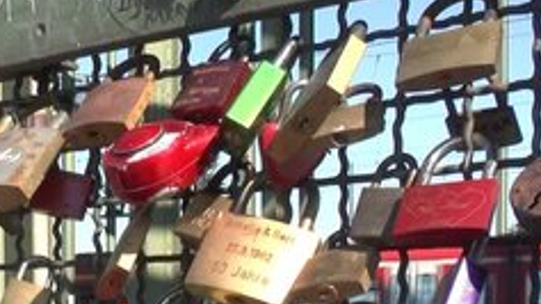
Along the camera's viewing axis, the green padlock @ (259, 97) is 82.8 cm out.
